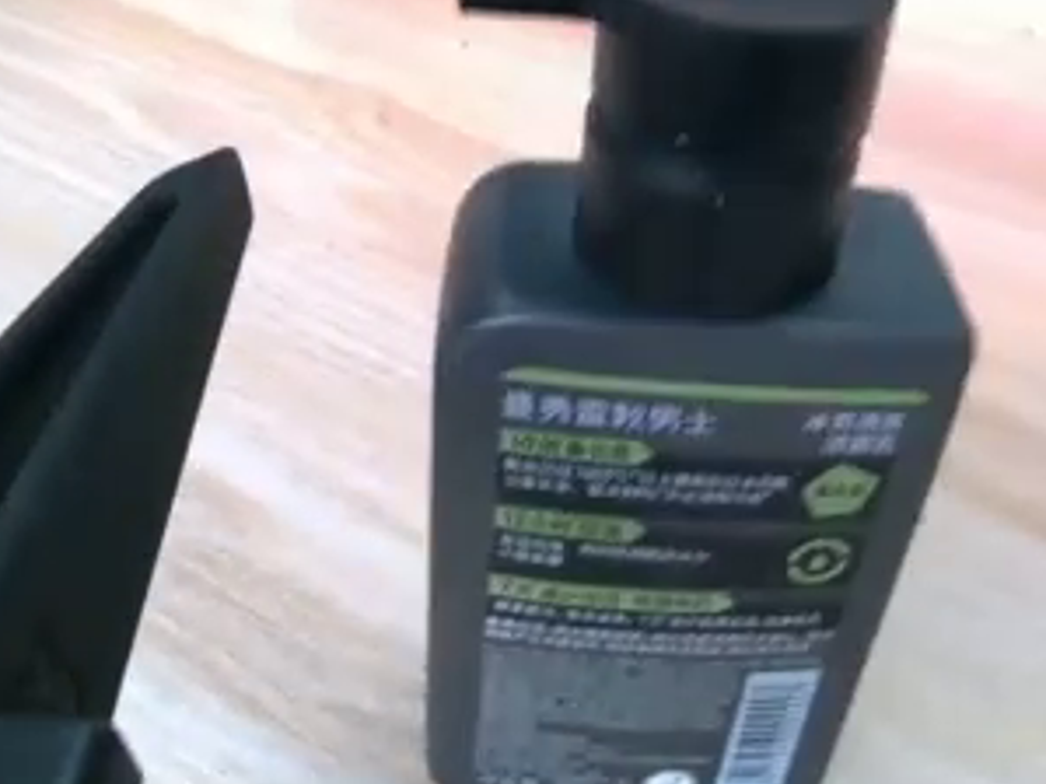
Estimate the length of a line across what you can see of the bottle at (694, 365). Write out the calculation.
Actual span ≈ 5.8 cm
Endpoints: (435, 359), (967, 373)
Span in the image = √((967 - 435)² + (373 - 359)²) = 532 px
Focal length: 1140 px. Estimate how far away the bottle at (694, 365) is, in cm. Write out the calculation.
Depth = focal length · actual span / span in the image = 1140 · 5.8 / 532 = 12.4 cm
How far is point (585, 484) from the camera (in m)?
0.131
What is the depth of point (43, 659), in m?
0.075
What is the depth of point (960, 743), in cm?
20.7
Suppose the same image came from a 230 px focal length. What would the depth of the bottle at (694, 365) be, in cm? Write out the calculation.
Depth = focal length · actual span / span in the image = 230 · 5.8 / 532 = 2.5 cm
